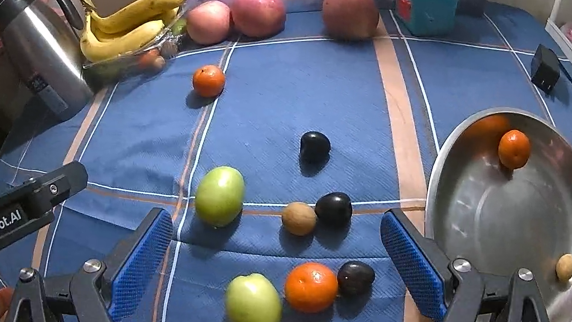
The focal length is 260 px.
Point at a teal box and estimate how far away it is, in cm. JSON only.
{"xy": [426, 2], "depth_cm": 26.4}
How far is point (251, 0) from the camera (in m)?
0.326
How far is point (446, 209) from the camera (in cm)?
17.8
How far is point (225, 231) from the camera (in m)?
0.210
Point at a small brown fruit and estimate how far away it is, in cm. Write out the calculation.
Pixel: (298, 216)
Edge pixels: (281, 218), (316, 218)
Size in pixels = 316 - 281 = 35 px
Physical size ≈ 2.6 cm
Depth = focal length * physical size / size in pixels = 260 * 2.6 / 35 = 19.3 cm
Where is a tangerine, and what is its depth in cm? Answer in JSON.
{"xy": [310, 284], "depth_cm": 15.0}
